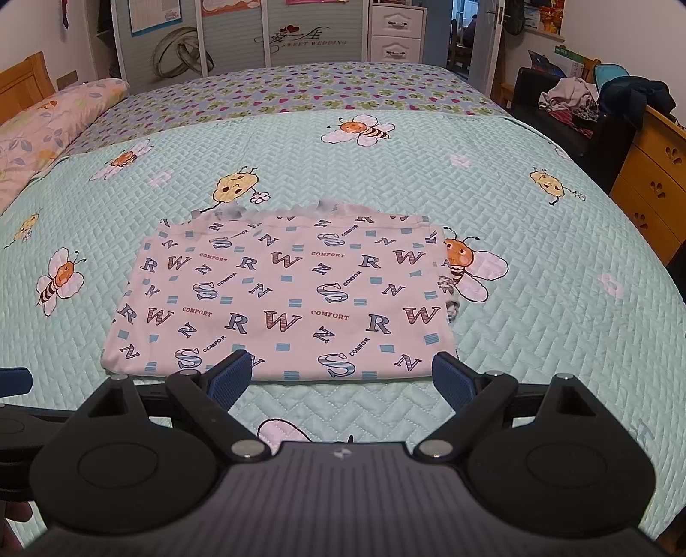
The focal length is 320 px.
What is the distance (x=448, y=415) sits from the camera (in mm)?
255

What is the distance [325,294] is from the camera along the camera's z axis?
0.341 m

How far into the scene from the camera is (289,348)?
299 mm

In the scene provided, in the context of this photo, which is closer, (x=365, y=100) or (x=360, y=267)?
(x=360, y=267)

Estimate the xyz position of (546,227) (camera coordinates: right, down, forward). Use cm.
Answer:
(31.8, -8.3, 42.8)

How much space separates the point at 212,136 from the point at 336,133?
0.965 feet

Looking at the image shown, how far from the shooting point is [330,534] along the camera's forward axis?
0.036m

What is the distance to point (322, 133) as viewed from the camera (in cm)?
63.6

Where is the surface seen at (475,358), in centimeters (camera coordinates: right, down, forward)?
(13.0, 7.8, 29.3)

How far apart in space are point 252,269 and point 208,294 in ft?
0.196

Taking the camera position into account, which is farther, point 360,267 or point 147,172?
point 147,172

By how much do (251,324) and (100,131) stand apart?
3.781 feet

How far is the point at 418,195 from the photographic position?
47.9 centimetres

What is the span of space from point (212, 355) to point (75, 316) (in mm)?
236

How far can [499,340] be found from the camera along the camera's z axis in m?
0.306

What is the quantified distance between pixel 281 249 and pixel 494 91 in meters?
2.552

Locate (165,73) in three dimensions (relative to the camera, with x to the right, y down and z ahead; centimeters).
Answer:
(-133.9, -155.1, 175.2)

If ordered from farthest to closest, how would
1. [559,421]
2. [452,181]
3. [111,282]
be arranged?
1. [452,181]
2. [111,282]
3. [559,421]

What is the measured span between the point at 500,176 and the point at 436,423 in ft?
1.539

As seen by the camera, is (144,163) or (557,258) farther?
(144,163)

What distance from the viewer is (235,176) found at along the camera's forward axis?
0.524 metres

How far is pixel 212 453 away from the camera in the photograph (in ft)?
0.172

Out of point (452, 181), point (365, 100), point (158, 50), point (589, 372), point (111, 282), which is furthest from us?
point (158, 50)
